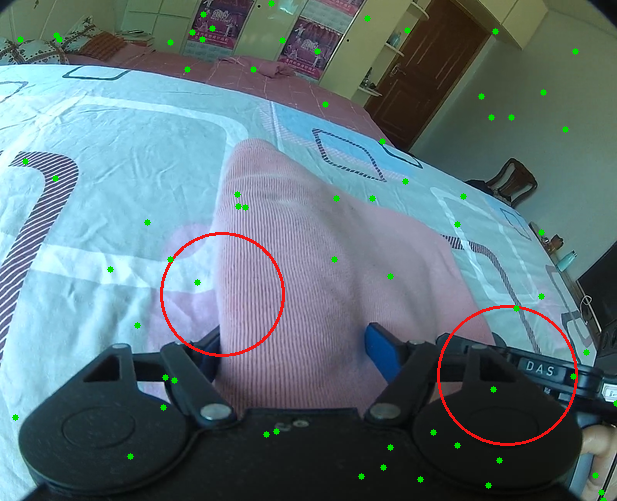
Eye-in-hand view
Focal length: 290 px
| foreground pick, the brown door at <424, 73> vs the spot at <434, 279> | the spot at <434, 279> |
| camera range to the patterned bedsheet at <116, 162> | 0.19 m |
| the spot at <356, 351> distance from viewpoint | 0.13 m |
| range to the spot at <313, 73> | 1.98 m |
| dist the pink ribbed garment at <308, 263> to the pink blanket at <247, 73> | 1.48 m |
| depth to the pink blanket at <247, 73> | 1.23 m |
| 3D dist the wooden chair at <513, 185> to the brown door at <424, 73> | 1.56 m |
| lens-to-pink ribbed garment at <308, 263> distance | 0.15 m |
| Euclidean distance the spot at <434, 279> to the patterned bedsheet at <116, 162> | 0.29 m |
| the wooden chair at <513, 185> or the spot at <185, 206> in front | the spot at <185, 206> |
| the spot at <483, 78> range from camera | 2.21 m |
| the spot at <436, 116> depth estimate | 2.82 m |
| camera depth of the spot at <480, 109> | 2.29 m |
